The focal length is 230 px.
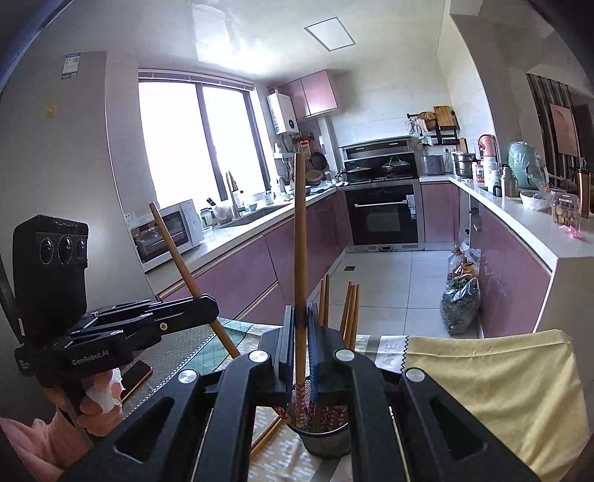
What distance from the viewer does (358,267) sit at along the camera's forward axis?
2.267 m

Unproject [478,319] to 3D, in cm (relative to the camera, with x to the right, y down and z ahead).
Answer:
(108.2, 37.6, 100.7)

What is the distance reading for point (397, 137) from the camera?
220.9 centimetres

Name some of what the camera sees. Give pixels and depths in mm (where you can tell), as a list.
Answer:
- microwave [178, 227]: 1007 mm
- window [193, 141]
- yellow cloth [494, 389]

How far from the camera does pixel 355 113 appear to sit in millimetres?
2385

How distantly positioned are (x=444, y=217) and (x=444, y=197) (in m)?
0.216

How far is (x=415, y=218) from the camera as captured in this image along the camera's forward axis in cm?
211.5

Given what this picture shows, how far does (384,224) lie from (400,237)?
224 millimetres

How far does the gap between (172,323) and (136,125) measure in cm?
153.7

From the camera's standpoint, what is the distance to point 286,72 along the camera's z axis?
199.1 cm

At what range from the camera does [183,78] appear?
132.6cm

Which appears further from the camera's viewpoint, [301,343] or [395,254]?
[395,254]

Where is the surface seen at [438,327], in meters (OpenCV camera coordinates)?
(0.902, 0.457, 1.208)

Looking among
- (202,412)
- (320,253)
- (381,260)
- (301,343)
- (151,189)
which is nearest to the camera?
(202,412)

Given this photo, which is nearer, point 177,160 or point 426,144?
point 177,160

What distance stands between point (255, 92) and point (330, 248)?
77.30 inches

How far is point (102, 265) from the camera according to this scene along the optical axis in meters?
0.494

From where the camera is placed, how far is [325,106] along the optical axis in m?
2.270
